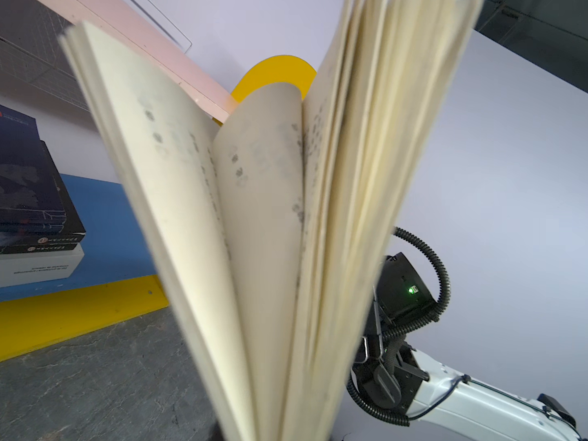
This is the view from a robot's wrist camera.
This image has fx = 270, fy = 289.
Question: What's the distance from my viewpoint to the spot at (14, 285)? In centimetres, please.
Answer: Roughly 25.7 centimetres from the viewpoint.

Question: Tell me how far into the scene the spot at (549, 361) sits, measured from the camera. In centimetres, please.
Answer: Around 65.0 centimetres.

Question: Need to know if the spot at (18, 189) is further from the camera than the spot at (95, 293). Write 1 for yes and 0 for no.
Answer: 0

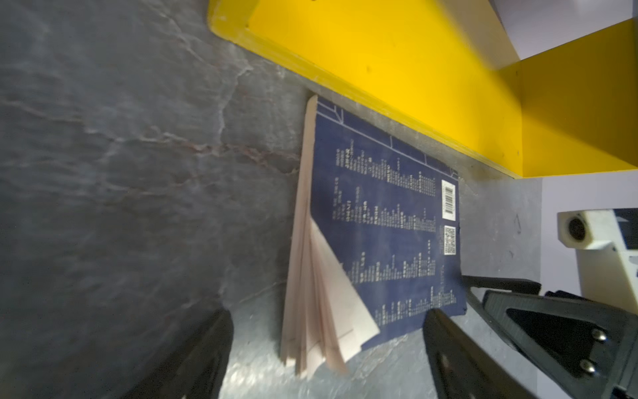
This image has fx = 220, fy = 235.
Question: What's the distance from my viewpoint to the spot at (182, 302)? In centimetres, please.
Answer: Roughly 8.9 centimetres from the viewpoint.

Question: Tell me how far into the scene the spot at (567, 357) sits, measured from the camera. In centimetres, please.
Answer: Around 16.2 centimetres.

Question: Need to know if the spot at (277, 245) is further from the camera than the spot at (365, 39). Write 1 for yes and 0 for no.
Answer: 0

